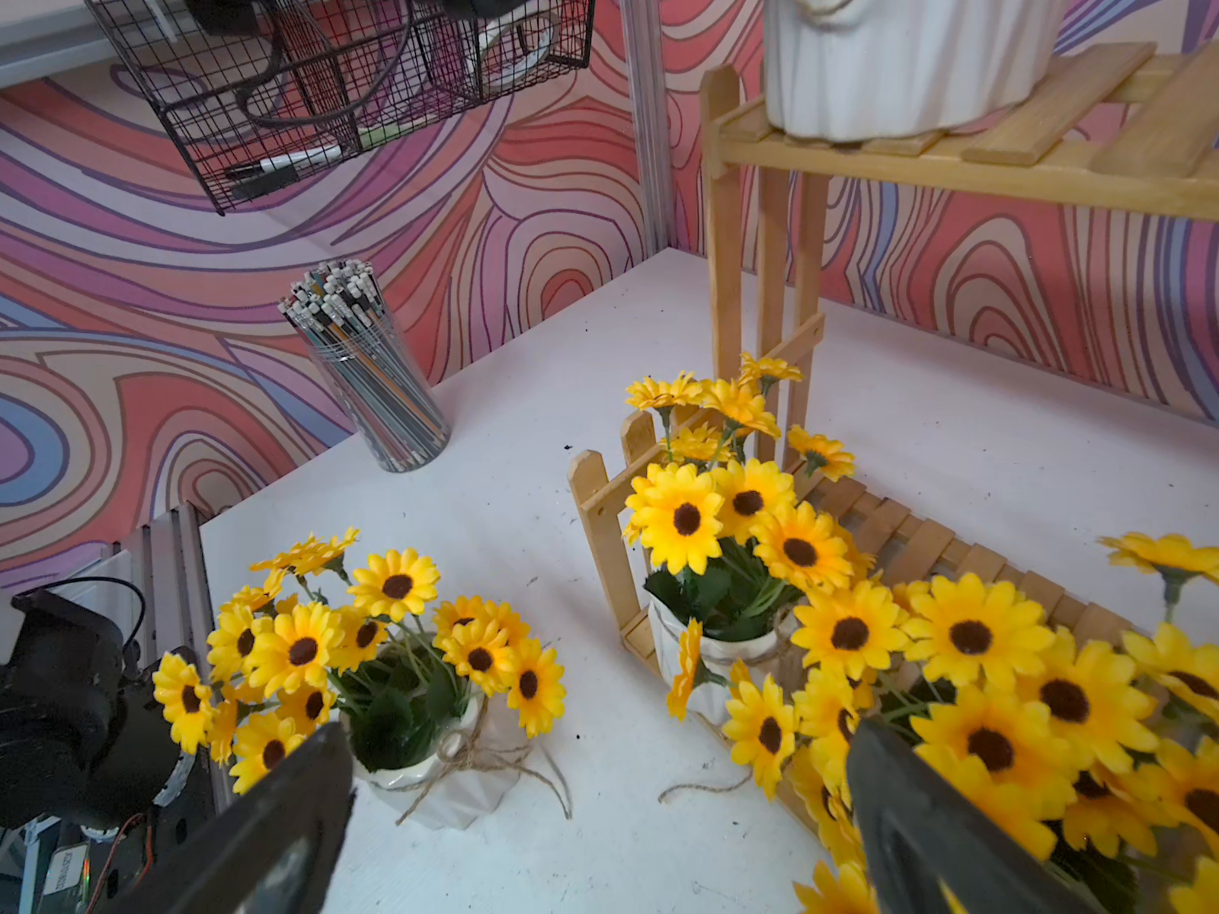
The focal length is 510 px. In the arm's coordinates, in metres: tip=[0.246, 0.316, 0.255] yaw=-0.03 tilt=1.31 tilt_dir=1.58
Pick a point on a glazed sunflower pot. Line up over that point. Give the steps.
Glazed sunflower pot: pixel (468, 794)
Where the gripper would land: below the picture
Offset right in the picture ≈ -0.111 m
Offset up in the picture ≈ 0.060 m
Picture right, in the arm's axes = (cos(yaw), sin(yaw)) = (cos(-0.03), sin(-0.03)) = (1.000, -0.030)
Picture up, in the arm's axes = (-sin(yaw), cos(yaw)) = (0.030, 1.000)
Move = offset right · picture right + offset up · picture up = -0.111 · (1.000, -0.030) + 0.060 · (0.030, 1.000) = (-0.109, 0.063) m
New position = tip + move = (0.246, 0.316) + (-0.109, 0.063) = (0.137, 0.379) m
Length of the move = √((-0.109)² + 0.063²) = 0.126 m
Lined up before the move (within 0.02 m)? 0.126 ≥ 0.02, so no
